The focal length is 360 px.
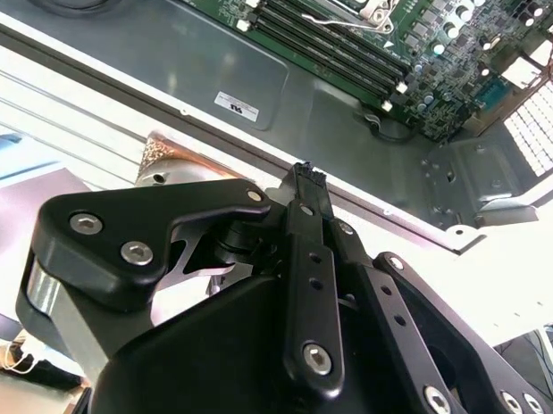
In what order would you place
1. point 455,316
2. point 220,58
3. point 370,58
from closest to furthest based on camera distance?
point 455,316 < point 220,58 < point 370,58

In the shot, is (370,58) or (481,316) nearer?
(370,58)

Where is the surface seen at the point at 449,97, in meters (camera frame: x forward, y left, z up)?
(0.317, -0.156, 0.099)

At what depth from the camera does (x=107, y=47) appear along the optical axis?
21.7cm

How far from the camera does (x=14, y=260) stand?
251mm

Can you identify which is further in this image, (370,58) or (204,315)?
(370,58)

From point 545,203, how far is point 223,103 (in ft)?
0.71

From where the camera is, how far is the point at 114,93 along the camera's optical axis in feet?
0.65

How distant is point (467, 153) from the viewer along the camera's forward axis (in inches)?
10.90

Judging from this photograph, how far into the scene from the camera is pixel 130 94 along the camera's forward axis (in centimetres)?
19.7

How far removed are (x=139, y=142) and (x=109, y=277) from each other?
0.41 m

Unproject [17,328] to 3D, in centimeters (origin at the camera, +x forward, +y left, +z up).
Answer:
(26.0, 19.3, -9.1)

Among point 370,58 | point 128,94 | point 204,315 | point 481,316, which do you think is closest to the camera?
point 204,315

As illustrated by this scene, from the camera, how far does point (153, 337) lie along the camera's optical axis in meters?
0.06

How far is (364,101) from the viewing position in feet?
1.09

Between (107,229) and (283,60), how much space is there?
0.28 metres

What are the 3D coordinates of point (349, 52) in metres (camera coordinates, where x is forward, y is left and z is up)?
(0.304, -0.063, 0.134)

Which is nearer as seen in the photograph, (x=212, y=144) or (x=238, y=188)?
(x=238, y=188)

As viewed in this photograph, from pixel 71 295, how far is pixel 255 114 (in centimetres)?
19.4

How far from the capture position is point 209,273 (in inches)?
4.42

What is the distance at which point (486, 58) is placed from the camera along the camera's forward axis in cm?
29.1

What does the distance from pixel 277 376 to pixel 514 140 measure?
11.25 inches

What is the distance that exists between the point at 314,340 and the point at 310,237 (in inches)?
1.84
